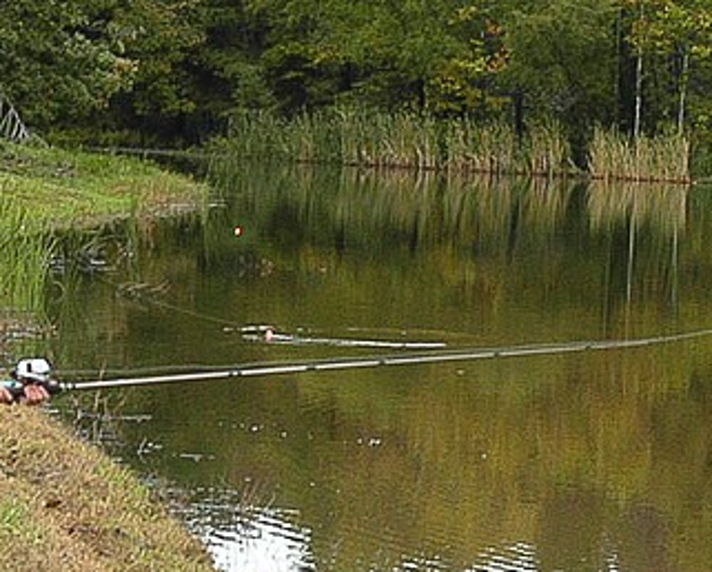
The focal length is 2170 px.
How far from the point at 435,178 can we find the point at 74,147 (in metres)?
9.25

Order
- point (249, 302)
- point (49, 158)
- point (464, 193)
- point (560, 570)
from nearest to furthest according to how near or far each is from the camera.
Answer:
point (560, 570) → point (249, 302) → point (49, 158) → point (464, 193)

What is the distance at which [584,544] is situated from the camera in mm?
12463

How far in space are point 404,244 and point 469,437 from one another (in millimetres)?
17133

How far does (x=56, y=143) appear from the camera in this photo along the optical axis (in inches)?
2188

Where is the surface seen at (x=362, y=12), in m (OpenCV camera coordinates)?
(0.19, -7.76, 61.95)

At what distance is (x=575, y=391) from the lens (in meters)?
17.9

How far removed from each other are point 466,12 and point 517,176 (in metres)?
6.29

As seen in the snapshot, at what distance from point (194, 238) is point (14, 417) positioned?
18586 mm

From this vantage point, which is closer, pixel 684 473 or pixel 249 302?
pixel 684 473

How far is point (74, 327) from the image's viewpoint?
64.8 feet

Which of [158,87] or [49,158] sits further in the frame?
[158,87]

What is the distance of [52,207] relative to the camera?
3287 centimetres

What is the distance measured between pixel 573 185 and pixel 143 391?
39184mm

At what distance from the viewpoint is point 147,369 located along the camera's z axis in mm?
17235

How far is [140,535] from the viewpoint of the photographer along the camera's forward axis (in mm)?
11043

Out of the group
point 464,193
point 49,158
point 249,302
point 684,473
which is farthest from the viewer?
point 464,193

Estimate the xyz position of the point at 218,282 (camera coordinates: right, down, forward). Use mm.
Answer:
(-1562, -37, 24731)

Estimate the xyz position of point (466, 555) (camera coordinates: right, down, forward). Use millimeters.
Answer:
(611, 1484, 11930)

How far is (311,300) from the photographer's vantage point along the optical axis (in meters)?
23.4

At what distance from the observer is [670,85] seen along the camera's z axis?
61.1 metres

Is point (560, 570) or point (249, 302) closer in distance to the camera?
point (560, 570)

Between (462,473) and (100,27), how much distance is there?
129 feet
